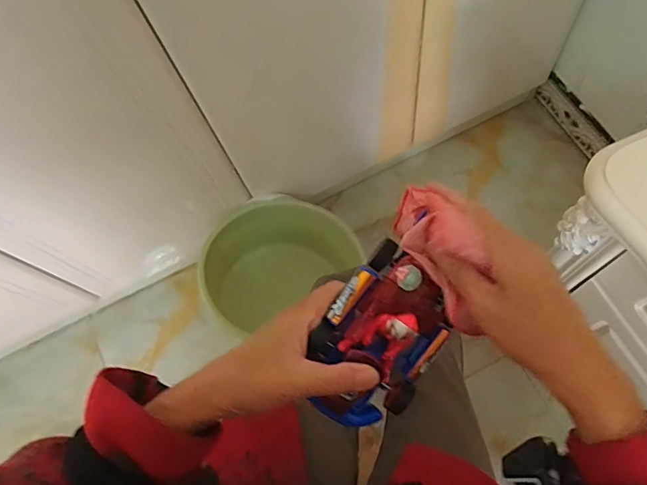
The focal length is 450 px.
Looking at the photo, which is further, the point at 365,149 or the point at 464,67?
the point at 365,149

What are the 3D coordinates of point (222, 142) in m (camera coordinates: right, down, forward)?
(-0.167, -0.168, 0.778)

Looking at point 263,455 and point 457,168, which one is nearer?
point 263,455

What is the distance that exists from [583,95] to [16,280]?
1.254m

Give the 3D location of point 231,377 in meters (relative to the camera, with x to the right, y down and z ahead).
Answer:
(-0.057, 0.086, 0.293)

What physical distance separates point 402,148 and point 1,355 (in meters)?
0.966

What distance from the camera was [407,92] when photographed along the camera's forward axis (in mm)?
861

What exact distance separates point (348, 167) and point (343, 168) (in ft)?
0.043

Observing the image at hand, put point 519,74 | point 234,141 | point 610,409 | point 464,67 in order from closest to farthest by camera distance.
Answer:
1. point 610,409
2. point 234,141
3. point 464,67
4. point 519,74

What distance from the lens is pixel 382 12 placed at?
0.684m

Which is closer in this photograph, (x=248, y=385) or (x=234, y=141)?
(x=248, y=385)

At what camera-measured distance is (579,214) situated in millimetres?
472

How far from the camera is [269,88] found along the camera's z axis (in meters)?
0.736

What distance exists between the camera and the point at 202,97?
696mm

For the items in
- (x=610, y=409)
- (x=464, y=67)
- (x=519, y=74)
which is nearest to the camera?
(x=610, y=409)

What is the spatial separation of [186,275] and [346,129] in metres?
0.516

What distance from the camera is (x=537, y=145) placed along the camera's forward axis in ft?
3.673

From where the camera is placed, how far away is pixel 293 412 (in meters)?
0.447

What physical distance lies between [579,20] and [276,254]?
0.824 metres

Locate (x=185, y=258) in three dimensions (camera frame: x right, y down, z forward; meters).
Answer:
(-0.313, 0.037, 1.073)

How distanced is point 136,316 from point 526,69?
3.406 ft

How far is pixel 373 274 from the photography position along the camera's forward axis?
30.4cm

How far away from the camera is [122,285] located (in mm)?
1053
